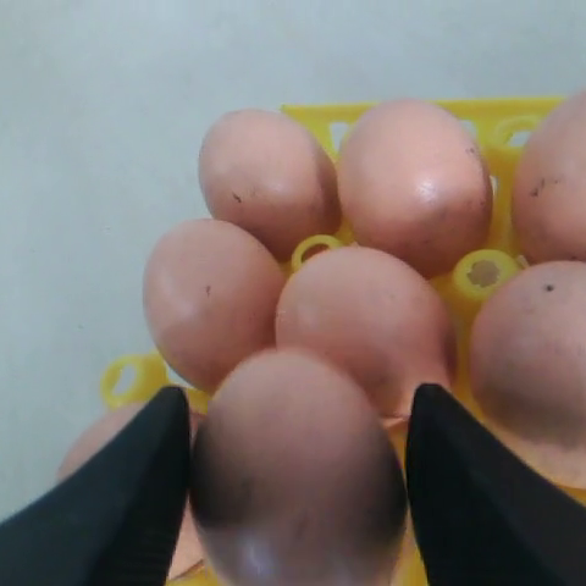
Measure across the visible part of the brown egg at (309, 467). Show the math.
Physical size ≈ 3.8 cm
Endpoints: (191, 467), (399, 467)
Size in pixels = 399 − 191 = 208 px
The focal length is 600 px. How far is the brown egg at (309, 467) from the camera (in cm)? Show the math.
Depth = focal length × physical size ÷ size in pixels = 600 × 3.8 ÷ 208 = 11.0 cm
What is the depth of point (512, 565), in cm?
7.1
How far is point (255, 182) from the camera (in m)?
0.18
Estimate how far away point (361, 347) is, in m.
0.14
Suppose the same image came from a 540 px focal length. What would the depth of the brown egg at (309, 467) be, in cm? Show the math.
Depth = focal length × physical size ÷ size in pixels = 540 × 3.8 ÷ 208 = 9.9 cm
